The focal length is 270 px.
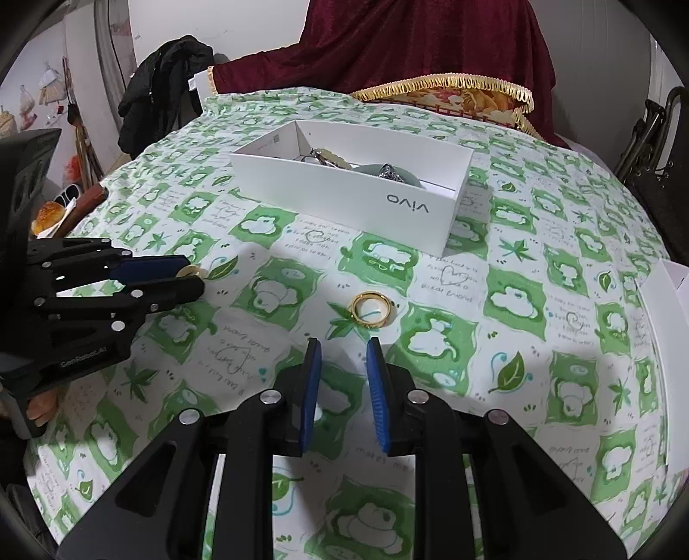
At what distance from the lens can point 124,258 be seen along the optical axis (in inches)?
5.00

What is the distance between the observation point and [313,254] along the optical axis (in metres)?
0.169

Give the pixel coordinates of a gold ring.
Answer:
[371, 310]

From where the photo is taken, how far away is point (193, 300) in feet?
0.492

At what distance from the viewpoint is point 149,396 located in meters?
0.108

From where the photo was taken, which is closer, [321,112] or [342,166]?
[342,166]

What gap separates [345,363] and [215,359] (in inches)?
2.72

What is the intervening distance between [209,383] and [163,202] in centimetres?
22.3

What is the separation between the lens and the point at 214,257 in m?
0.175

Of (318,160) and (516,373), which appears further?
(318,160)

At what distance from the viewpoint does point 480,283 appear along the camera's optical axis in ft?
0.484

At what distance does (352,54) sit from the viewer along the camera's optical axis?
35.0 cm

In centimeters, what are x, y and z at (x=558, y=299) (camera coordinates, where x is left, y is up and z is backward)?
(-14.5, -1.1, -13.3)

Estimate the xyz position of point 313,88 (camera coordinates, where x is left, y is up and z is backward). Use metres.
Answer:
(0.057, 0.384, -0.422)

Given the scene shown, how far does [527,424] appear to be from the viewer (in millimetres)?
91

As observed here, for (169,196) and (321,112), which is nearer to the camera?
(169,196)

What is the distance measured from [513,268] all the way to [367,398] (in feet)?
0.419

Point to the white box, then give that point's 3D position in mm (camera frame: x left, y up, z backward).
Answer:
(345, 194), at (-2, 56, -163)

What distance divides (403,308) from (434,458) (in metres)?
0.096
